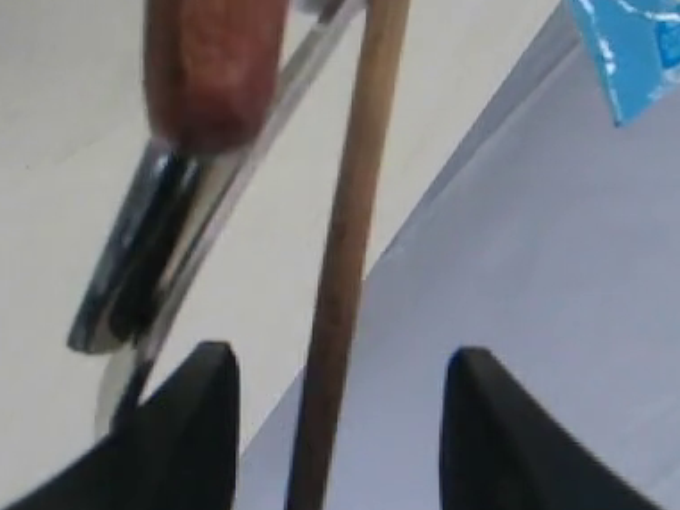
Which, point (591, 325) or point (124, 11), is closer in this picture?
point (124, 11)

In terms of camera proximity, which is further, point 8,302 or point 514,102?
point 514,102

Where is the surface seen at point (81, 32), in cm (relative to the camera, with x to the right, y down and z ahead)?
(-6.4, -5.5, 21.4)

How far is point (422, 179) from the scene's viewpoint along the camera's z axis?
418 millimetres

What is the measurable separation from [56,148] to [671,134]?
52.4 centimetres

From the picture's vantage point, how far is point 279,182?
33.3 centimetres

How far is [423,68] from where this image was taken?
34.4 cm

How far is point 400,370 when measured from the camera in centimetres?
79.8

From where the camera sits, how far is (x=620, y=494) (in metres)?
0.084

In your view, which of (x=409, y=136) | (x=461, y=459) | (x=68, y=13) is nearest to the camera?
(x=461, y=459)

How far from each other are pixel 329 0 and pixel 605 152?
596 mm

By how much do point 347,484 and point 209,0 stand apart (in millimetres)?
796

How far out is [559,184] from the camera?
69.9cm

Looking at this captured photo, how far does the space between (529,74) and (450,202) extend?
0.417 ft

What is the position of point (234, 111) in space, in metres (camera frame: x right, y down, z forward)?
(-0.011, -0.014, 0.087)

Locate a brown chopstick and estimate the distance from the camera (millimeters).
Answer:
(352, 241), 119 millimeters

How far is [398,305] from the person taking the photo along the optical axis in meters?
0.795

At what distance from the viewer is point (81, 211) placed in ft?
0.868
